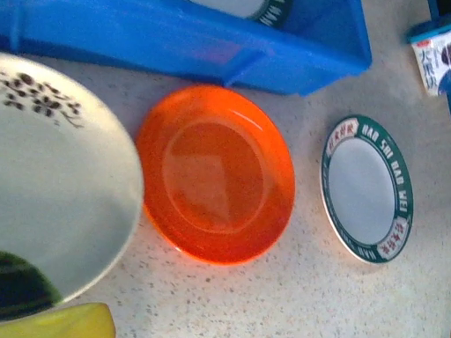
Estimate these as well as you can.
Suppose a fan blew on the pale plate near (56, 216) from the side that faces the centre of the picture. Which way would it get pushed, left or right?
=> Left
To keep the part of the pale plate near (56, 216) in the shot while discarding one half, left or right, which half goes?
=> Right
